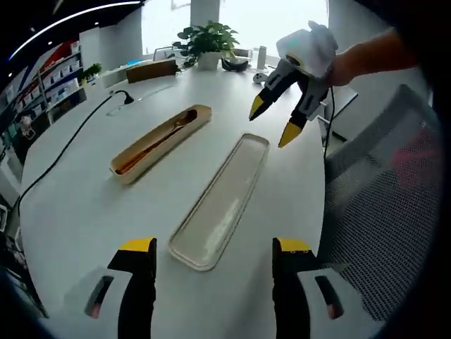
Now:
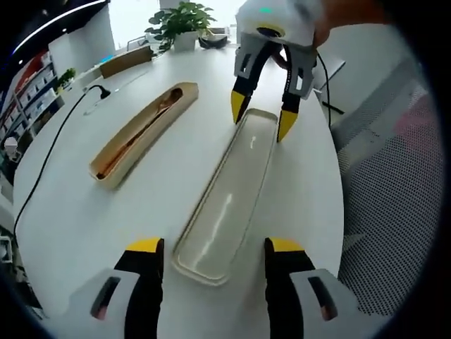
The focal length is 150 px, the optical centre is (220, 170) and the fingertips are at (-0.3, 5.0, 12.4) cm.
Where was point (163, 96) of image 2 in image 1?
[180, 115]
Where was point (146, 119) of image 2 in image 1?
[164, 133]
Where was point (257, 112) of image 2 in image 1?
[252, 137]
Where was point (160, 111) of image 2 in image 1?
[176, 128]
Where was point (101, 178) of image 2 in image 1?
[120, 174]
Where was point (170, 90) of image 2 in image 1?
[187, 110]
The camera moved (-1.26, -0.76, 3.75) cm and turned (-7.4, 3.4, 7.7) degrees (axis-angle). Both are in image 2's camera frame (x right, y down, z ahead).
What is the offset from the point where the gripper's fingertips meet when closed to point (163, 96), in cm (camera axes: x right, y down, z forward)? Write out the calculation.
Same point in image 1: (180, 115)
Lens distortion: too large to triangulate
Estimated depth ≈ 23.0 cm
Right of the camera ≈ -10.3 cm
Down from the camera ≈ -13.3 cm
Offset = (right, down, depth) − fingertips = (-10.3, -13.3, 23.0) − (-0.3, 5.0, 12.4) = (-10.0, -18.3, 10.6) cm
Between the fingers? no
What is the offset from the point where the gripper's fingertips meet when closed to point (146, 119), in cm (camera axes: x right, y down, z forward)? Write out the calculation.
Same point in image 1: (164, 133)
Lens distortion: too large to triangulate
Estimated depth ≈ 20.8 cm
Right of the camera ≈ -11.7 cm
Down from the camera ≈ -8.2 cm
Offset = (right, down, depth) − fingertips = (-11.7, -8.2, 20.8) − (-0.3, 5.0, 12.4) = (-11.4, -13.2, 8.4) cm
Between the fingers? no
